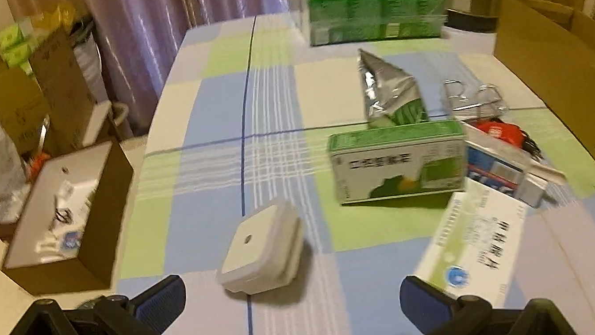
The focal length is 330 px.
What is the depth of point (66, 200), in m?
0.716
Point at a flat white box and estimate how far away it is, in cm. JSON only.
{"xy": [476, 247], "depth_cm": 22.5}
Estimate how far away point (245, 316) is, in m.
0.238
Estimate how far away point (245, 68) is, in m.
0.500
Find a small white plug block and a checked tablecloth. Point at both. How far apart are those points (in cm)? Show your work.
Small white plug block: pixel (262, 252), depth: about 21.1 cm
Checked tablecloth: pixel (210, 164), depth: about 35.9 cm
Difference in the image plane: about 10.2 cm
Depth difference = 35.9 - 21.1 = 14.8 cm
Total distance = sqrt(difference in the image plane^2 + depth difference^2) = sqrt(10.2^2 + 14.8^2) = 18.0 cm
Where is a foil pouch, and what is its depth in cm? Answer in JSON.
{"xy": [388, 89], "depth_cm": 35.7}
